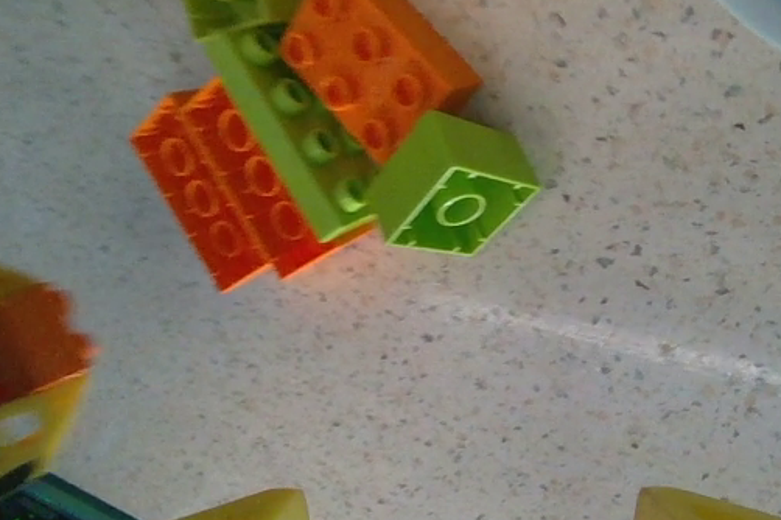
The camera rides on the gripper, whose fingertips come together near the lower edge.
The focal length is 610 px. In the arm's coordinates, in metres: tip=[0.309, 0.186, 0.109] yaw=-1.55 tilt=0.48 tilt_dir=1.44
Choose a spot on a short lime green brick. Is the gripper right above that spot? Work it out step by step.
Short lime green brick: pixel (451, 195)
Going straight down, the gripper lands at: (625, 295)
Gap right in the image ~ -0.039 m
Gap up in the image ~ 0.031 m
Image right, in the arm's axes = (cos(yaw), sin(yaw)) = (cos(-1.55), sin(-1.55)) = (0.021, -1.000)
Image up, in the arm's axes = (-sin(yaw), cos(yaw)) = (1.000, 0.021)
Move = gap right * image right + gap up * image up = -0.039 * (0.021, -1.000) + 0.031 * (1.000, 0.021) = (0.030, 0.040) m
Goal = tip + move = (0.309, 0.186) + (0.030, 0.040) = (0.339, 0.226) m
Length of the move = sqrt(0.030**2 + 0.040**2) = 0.050 m
Lined up (within 0.02 m)? 0.050 >= 0.02, so no
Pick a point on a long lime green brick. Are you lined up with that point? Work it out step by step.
Long lime green brick: pixel (291, 130)
Going straight down, the gripper lands at: (625, 295)
Gap right in the image ~ -0.089 m
Gap up in the image ~ 0.045 m
Image right, in the arm's axes = (cos(yaw), sin(yaw)) = (cos(-1.55), sin(-1.55)) = (0.021, -1.000)
Image up, in the arm's axes = (-sin(yaw), cos(yaw)) = (1.000, 0.021)
Move = gap right * image right + gap up * image up = -0.089 * (0.021, -1.000) + 0.045 * (1.000, 0.021) = (0.043, 0.090) m
Goal = tip + move = (0.309, 0.186) + (0.043, 0.090) = (0.352, 0.276) m
Length of the move = sqrt(0.043**2 + 0.090**2) = 0.100 m
Lined up (within 0.02 m)? 0.100 >= 0.02, so no
